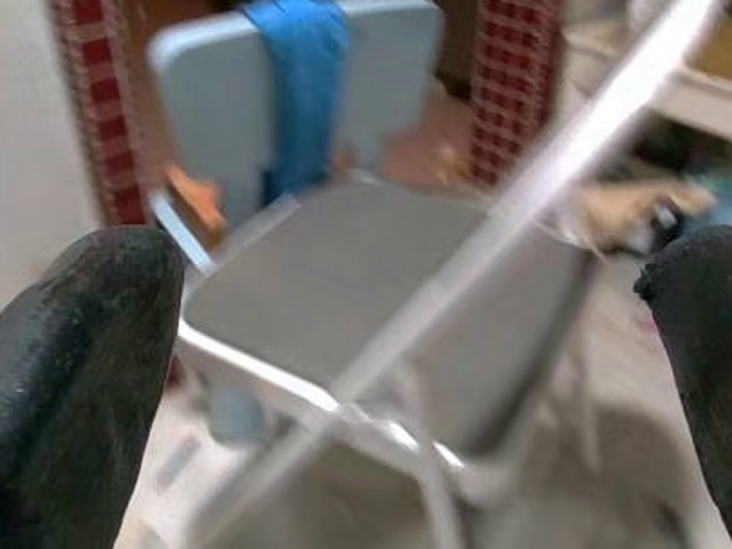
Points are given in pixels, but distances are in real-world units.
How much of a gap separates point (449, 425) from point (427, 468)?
0.143ft

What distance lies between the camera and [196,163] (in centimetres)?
84.2

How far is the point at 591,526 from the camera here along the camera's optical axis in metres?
0.989

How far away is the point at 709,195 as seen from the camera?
4.577ft

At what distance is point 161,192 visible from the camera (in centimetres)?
112.2

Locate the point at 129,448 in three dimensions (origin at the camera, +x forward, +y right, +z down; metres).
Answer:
(0.082, -0.027, 0.020)

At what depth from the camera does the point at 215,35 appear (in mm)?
762

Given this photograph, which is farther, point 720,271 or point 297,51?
point 297,51

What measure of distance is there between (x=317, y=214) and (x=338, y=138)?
11.7 cm

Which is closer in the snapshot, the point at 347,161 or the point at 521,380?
the point at 521,380

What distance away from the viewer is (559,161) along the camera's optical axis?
1.428ft

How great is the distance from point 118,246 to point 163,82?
2.393 feet

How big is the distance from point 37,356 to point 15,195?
943 millimetres

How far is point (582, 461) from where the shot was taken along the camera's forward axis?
3.526 ft

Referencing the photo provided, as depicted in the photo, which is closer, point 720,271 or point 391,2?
point 720,271

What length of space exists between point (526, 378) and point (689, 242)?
0.606m

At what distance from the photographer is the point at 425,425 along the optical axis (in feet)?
1.929

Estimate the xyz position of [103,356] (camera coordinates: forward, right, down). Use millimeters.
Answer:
(73, -26, 8)

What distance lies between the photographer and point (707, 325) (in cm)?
8.5

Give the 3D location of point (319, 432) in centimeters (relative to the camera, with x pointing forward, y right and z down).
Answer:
(64.7, -4.1, 13.9)

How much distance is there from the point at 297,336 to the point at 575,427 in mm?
598

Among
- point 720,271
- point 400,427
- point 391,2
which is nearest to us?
point 720,271

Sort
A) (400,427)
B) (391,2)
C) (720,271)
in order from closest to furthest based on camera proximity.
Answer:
(720,271), (400,427), (391,2)
